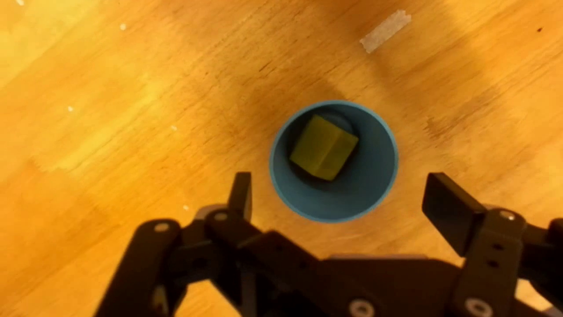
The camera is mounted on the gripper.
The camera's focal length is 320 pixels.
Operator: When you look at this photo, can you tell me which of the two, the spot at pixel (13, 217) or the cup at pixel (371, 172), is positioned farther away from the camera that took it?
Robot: The spot at pixel (13, 217)
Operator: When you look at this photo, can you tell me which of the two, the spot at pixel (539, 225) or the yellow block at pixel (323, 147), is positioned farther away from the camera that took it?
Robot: The spot at pixel (539, 225)
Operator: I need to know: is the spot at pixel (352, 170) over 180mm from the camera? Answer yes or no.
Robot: Yes
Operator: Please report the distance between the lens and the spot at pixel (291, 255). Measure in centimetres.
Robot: 8.7cm
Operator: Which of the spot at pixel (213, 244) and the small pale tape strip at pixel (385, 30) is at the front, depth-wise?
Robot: The spot at pixel (213, 244)
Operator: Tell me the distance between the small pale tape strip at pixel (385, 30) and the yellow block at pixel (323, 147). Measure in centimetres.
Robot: 10.6cm
